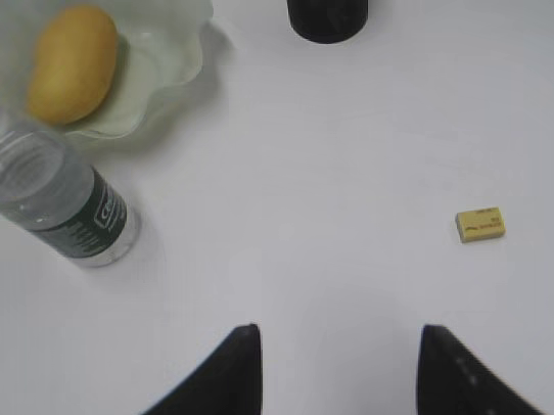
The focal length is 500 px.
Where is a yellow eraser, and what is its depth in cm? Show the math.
Location: (480, 224)
Edges: (458, 228), (503, 221)
Size in pixels = √((503 - 458)² + (228 - 221)²) = 46 px
Actual size ≈ 3.4 cm
Depth = focal length × actual size / size in pixels = 500 × 3.4 / 46 = 37.0 cm
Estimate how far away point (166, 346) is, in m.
0.36
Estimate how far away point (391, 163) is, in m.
0.41
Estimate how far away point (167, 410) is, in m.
0.08
